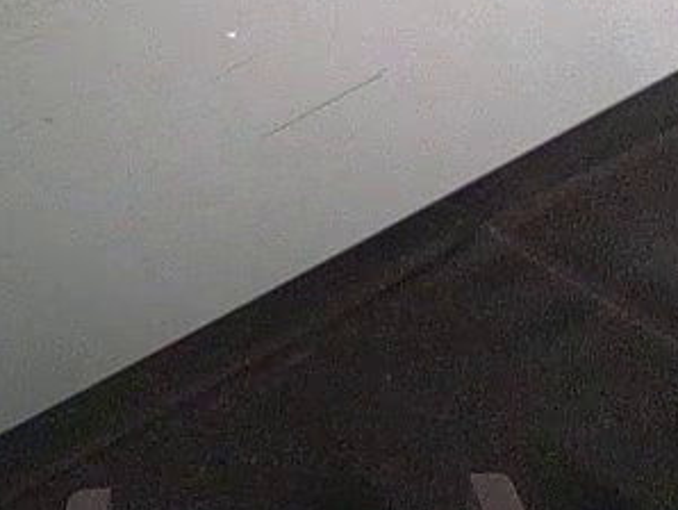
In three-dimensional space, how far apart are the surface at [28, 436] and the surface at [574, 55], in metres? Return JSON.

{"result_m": 0.628}

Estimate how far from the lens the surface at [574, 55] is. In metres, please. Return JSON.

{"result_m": 0.847}

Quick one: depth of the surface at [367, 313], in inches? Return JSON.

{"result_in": 16.0}

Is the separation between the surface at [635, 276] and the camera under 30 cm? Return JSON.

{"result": false}

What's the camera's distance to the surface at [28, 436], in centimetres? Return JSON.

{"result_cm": 41.2}

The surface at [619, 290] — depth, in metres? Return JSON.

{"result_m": 0.380}

